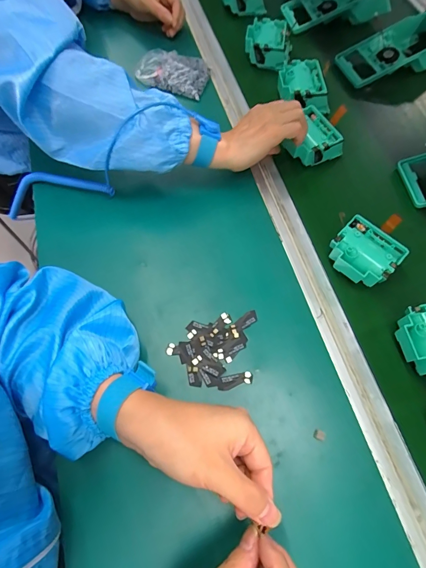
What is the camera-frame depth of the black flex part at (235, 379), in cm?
35.1
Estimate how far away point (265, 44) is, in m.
0.55
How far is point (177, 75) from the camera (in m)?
0.54
